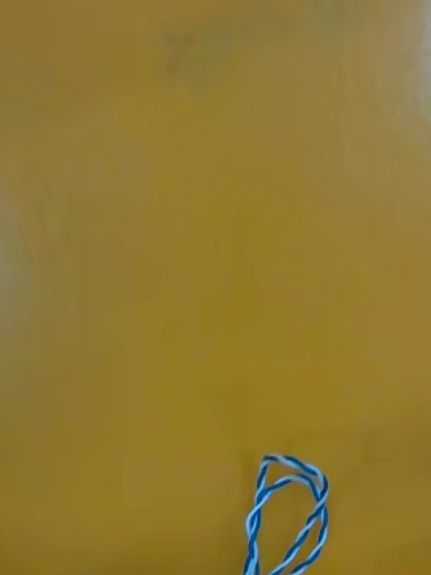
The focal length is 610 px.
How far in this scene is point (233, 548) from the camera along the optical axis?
180mm

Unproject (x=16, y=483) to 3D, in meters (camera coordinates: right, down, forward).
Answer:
(-0.060, 0.059, 0.182)

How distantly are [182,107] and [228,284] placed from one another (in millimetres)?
48

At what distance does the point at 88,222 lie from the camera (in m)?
0.17

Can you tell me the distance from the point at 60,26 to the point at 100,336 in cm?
8.1

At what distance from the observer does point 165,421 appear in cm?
17.7

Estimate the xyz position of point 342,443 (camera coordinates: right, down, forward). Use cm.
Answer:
(3.8, 4.6, 17.4)

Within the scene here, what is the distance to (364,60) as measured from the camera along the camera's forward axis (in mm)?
163

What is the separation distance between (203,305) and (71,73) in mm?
69

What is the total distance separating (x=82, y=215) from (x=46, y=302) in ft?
0.09

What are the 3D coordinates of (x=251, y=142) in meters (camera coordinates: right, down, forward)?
(0.010, -0.038, 0.166)

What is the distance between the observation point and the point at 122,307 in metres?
0.17

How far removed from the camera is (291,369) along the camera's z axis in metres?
0.17

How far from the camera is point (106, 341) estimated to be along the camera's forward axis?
175mm

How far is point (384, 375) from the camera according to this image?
17.1 cm

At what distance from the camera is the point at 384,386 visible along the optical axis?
0.17 meters

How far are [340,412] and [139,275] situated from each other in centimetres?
7.0
